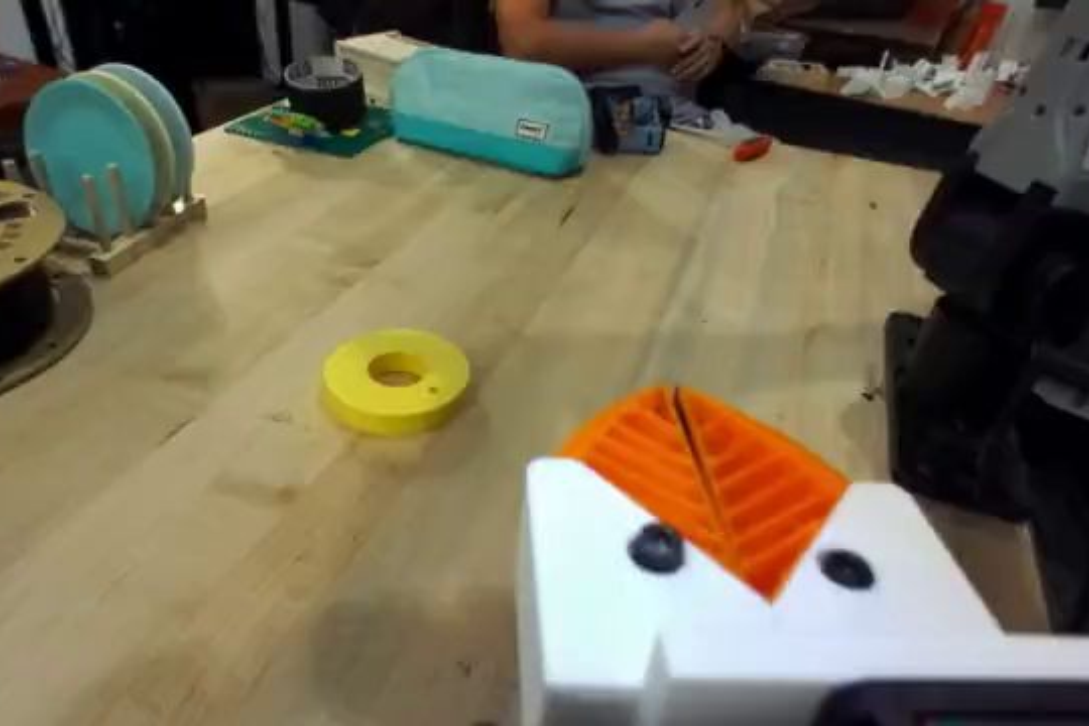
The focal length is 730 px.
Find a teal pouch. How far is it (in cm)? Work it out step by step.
Location: (495, 109)
Edge pixels: (483, 159), (500, 59)
Size in the image = √((500 - 483)² + (159 - 59)²) = 101 px
Physical size ≈ 10.1 cm
Depth = focal length · physical size / size in the image = 730 · 10.1 / 101 = 73.0 cm
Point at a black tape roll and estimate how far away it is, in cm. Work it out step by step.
Location: (325, 79)
Edge pixels: (291, 102), (364, 86)
Size in the image = √((364 - 291)² + (102 - 86)²) = 75 px
Physical size ≈ 8.1 cm
Depth = focal length · physical size / size in the image = 730 · 8.1 / 75 = 78.8 cm
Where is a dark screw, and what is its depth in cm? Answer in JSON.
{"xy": [656, 553], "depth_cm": 10.9}
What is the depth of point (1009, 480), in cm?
40.3
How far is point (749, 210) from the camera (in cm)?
72.1
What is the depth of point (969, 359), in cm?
41.5
